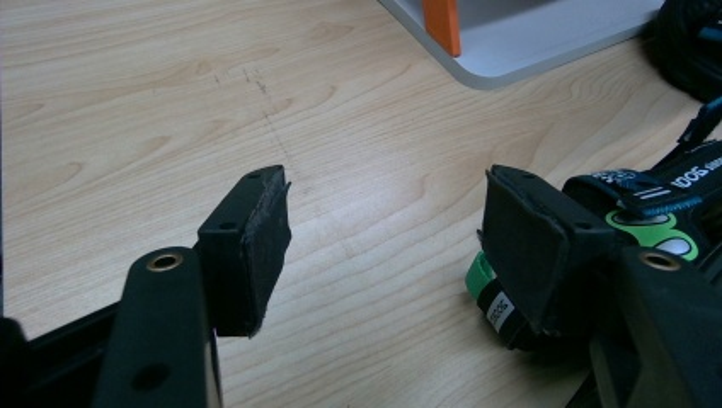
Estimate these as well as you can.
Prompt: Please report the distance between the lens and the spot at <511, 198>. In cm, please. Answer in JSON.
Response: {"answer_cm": 9.4}

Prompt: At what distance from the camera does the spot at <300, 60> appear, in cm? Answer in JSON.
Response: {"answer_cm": 28.2}

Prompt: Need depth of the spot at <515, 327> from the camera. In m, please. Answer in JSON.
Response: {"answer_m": 0.148}

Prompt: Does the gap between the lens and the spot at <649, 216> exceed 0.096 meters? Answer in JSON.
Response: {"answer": true}

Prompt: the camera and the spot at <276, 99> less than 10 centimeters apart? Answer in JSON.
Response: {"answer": false}

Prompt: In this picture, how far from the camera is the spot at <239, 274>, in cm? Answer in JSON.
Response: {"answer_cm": 7.8}

